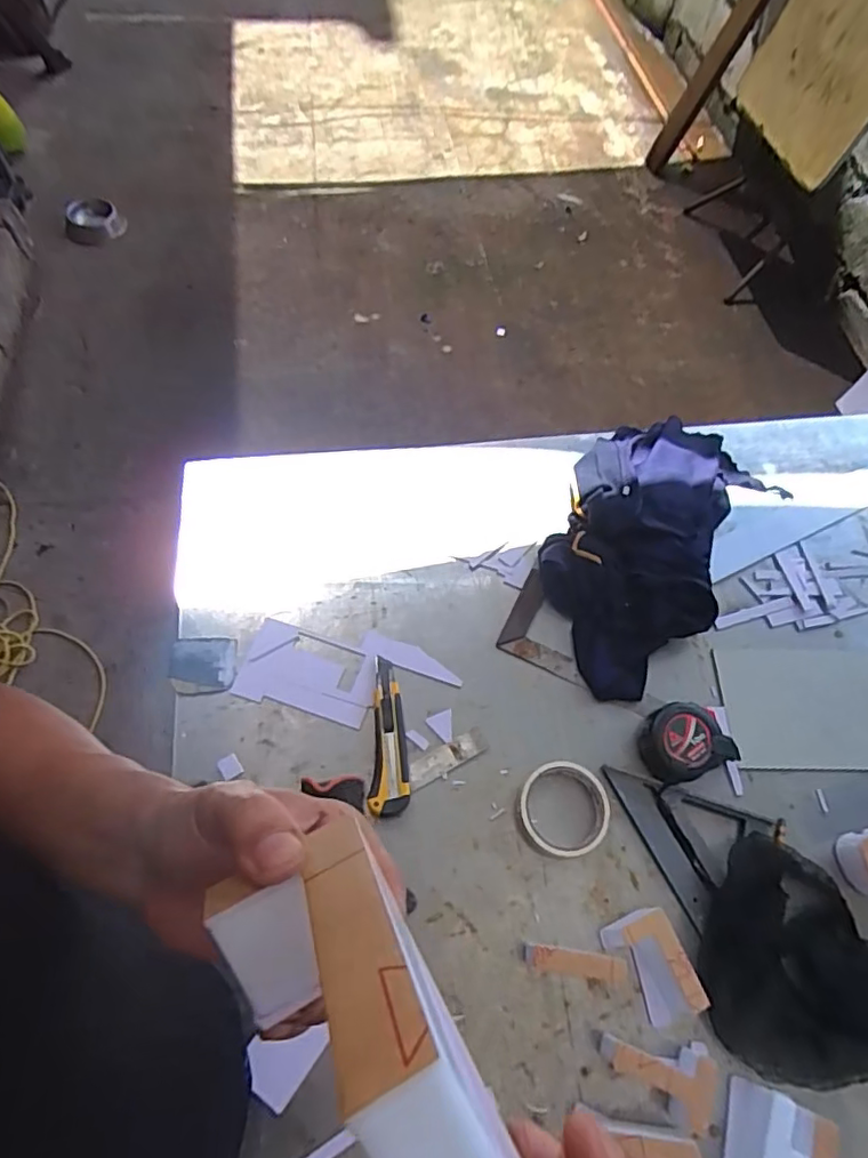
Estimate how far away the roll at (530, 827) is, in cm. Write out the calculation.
Edge pixels: (564, 760), (564, 859)
Physical span ~ 10.0 cm
Span in pixels = 859 - 760 = 99 px
Focal length ~ 640 px
Depth = focal length * physical span / span in pixels = 640 * 10.0 / 99 = 64.6 cm
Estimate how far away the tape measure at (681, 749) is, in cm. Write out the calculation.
Edge pixels: (641, 761), (719, 725)
Physical span ~ 9.1 cm
Span in pixels = sqrt((719 - 641)**2 + (761 - 725)**2) = 86 px
Depth = focal length * physical span / span in pixels = 640 * 9.1 / 86 = 67.7 cm
